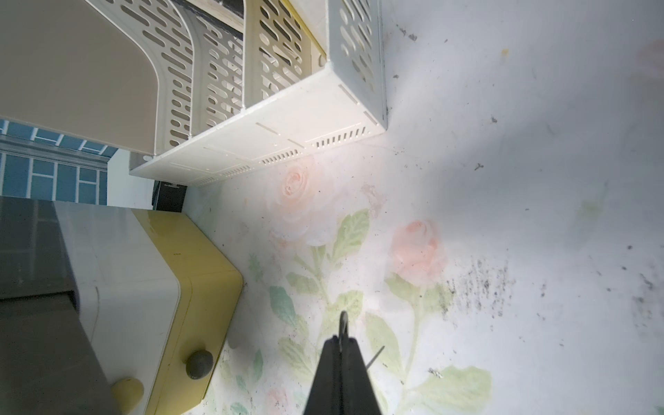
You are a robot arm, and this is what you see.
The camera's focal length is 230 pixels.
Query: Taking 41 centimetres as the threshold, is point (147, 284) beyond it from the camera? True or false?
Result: False
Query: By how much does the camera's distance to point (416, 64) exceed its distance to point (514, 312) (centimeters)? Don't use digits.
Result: Five centimetres
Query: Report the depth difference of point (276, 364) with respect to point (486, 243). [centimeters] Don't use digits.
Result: Ten centimetres
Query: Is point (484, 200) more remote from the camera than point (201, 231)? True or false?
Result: False
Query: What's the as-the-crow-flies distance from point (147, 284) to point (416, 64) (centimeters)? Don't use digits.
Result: Thirty-one centimetres
